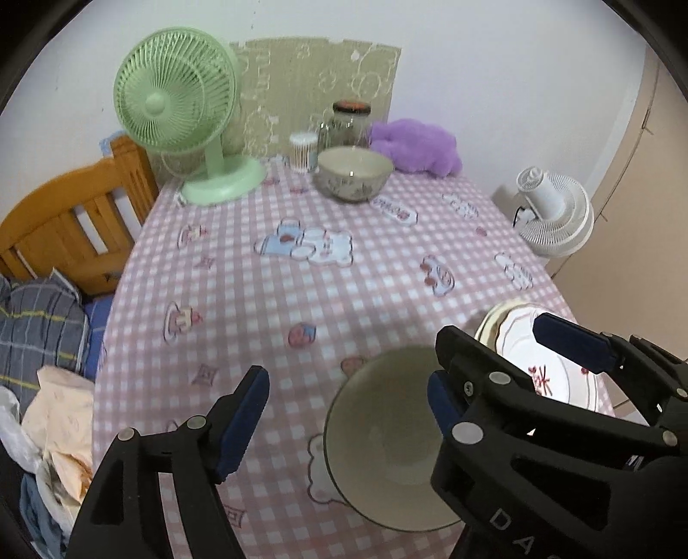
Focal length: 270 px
### Give the depth of the spot at pixel column 363, row 373 relative to the camera. Measure in cm.
About 16.9 cm

### how far is it the spot at pixel column 171, row 314 to the spot at pixel column 363, row 373
Measure in cm.
About 24.4 cm

### what is the distance from camera to the spot at pixel column 357, row 340 minus the distance to the spot at pixel column 232, row 413
Measure in cm.
About 19.8 cm

### What is the depth value of the spot at pixel column 449, row 94 (cm)?
About 45.0 cm

### What is the distance between the camera and the spot at pixel column 468, row 325 (cm)?
About 30.1 cm

### Depth to the spot at pixel column 171, row 314, please. Measure in cm.
About 26.6 cm

